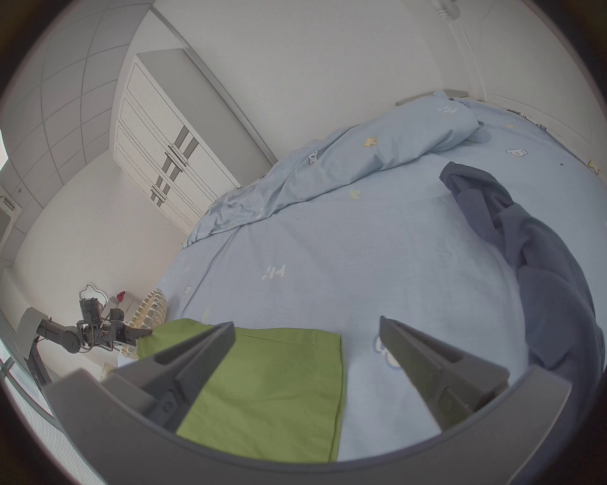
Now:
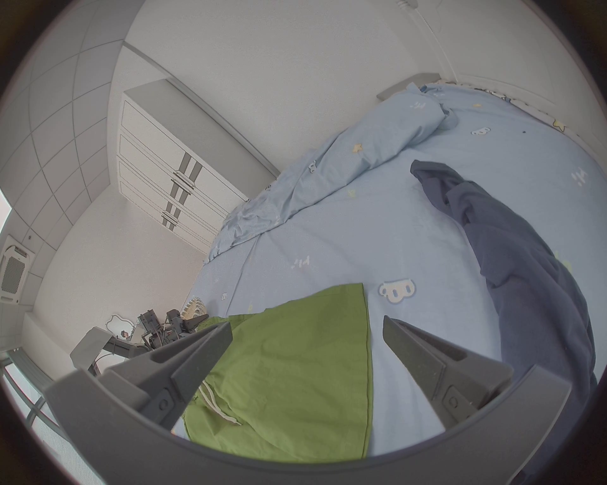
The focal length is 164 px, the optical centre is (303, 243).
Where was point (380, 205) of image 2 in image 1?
[391, 214]
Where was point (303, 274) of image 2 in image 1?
[273, 288]
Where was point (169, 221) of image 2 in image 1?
[157, 196]
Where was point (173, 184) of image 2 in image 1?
[166, 158]
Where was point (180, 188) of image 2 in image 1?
[173, 163]
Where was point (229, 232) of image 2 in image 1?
[210, 218]
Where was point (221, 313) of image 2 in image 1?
[179, 311]
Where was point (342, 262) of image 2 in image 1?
[327, 285]
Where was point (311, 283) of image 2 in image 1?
[280, 304]
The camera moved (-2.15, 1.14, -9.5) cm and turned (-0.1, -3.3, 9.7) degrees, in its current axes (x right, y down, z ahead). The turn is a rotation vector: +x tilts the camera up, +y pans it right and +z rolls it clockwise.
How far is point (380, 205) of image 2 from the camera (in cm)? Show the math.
Same point in image 1: (391, 214)
Lens distortion: too large to triangulate
Depth ≈ 32.1 cm
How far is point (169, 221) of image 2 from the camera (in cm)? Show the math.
Same point in image 1: (157, 196)
Lens distortion: too large to triangulate
Depth ≈ 176.4 cm
